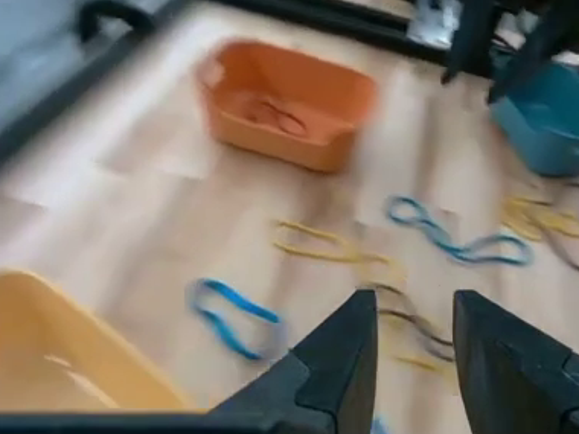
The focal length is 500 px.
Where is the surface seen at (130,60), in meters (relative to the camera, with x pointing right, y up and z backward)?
(-0.162, 0.163, -0.548)

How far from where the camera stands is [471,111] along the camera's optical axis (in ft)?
1.83

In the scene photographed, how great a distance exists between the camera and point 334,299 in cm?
35.9

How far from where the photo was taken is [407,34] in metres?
0.65

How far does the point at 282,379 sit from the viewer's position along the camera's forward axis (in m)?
0.07

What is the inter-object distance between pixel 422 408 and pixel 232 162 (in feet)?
0.86

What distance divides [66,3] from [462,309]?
8.888 ft

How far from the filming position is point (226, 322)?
34.0cm

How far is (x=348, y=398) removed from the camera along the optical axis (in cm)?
6.3

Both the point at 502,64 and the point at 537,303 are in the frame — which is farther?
the point at 502,64

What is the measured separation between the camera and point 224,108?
49.6 cm

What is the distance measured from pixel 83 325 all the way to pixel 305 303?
14.2 cm

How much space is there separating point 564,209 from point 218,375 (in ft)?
1.18

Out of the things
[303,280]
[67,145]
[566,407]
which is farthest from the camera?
[67,145]

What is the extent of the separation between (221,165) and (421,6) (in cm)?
43.2

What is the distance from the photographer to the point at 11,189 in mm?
407

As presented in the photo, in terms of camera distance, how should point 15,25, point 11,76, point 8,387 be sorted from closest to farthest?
1. point 8,387
2. point 11,76
3. point 15,25

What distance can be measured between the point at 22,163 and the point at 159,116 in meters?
0.12

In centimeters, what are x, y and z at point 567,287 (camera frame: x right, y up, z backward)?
(23.4, -5.9, -38.4)

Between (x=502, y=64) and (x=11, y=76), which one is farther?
(x=11, y=76)

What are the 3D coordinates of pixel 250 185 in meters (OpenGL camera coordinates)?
(-0.031, 0.027, -0.434)

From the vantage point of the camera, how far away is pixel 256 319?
343 mm

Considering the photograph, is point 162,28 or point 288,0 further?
point 288,0
